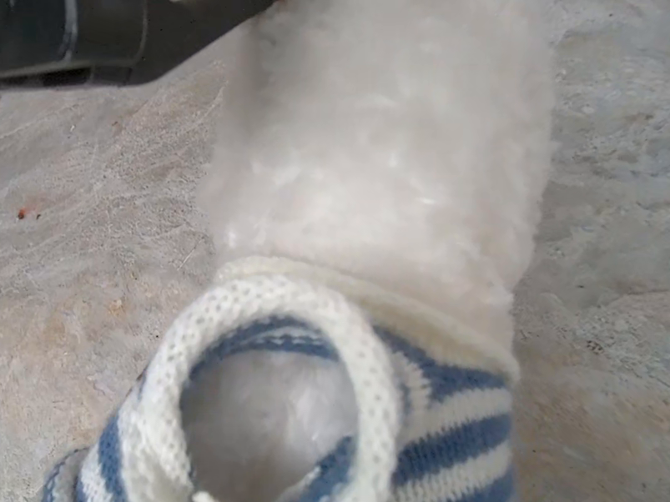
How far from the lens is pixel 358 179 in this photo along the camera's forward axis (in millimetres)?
148

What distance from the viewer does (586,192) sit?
326 mm

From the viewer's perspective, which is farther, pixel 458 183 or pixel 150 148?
pixel 150 148

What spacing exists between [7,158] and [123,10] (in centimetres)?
38.3

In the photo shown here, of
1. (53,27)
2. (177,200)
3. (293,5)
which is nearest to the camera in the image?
(53,27)

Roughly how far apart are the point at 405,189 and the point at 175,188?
24.5cm

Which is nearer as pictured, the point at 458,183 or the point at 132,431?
the point at 132,431

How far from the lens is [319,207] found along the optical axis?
14.6cm

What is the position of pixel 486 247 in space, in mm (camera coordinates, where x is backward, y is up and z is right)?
(-152, 0, 34)

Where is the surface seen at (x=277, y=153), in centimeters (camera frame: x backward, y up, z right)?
(-15.4, 2.4, -1.7)

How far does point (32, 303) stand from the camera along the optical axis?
32.5cm

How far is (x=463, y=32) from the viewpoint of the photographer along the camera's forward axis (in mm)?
165

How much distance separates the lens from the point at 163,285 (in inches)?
12.70

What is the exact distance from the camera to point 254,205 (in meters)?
0.149

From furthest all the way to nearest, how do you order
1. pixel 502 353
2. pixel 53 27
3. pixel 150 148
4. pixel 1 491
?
1. pixel 150 148
2. pixel 1 491
3. pixel 502 353
4. pixel 53 27

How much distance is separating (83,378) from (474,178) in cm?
24.2

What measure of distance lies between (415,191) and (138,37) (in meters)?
0.081

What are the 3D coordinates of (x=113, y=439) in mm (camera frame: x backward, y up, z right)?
(-96, -33, -41)

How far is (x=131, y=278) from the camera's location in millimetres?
328

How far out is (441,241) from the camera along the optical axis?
145 mm

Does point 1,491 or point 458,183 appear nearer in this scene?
point 458,183

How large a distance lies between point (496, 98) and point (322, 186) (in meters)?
0.050

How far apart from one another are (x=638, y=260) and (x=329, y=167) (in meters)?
0.208
